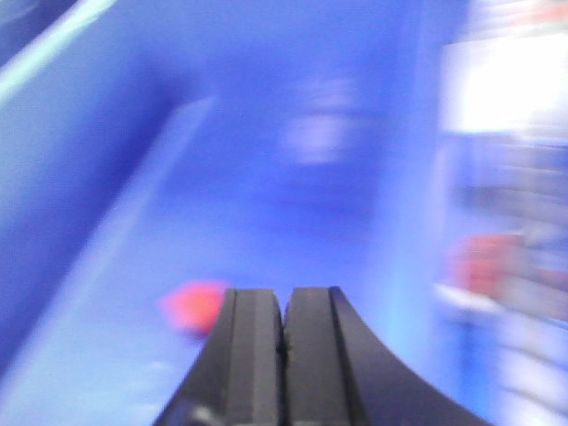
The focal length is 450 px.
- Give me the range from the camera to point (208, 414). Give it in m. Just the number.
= 0.076
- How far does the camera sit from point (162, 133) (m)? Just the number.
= 0.557
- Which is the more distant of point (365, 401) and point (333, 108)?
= point (333, 108)
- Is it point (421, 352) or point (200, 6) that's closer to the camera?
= point (421, 352)
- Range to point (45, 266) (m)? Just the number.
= 0.411
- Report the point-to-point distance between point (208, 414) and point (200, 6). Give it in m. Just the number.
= 0.487
